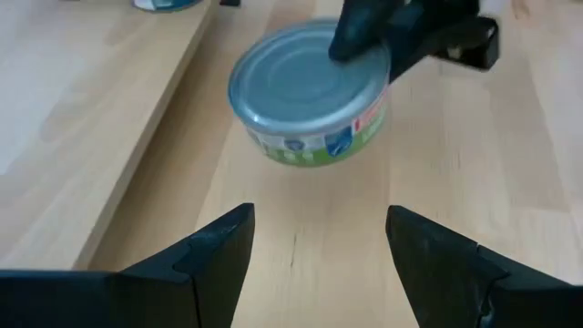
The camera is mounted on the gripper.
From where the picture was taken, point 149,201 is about 21.4 cm away.
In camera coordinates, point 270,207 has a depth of 21.5 cm.
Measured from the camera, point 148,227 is 20.6 cm away.
